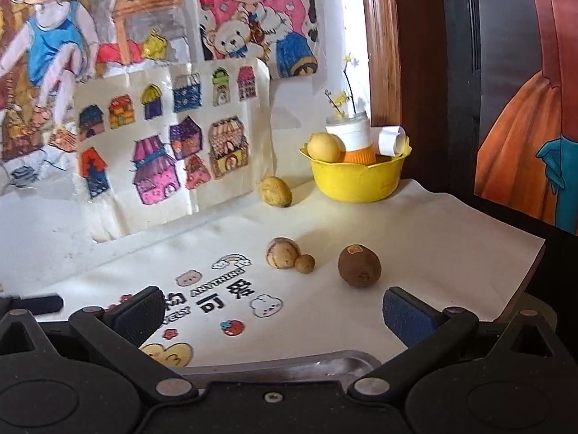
The distance between the lens and the small brown fruit seen at (359, 264) is 418 millimeters.
Width-wise, the small brown fruit seen at (359, 264) comes in at 61 millimeters.
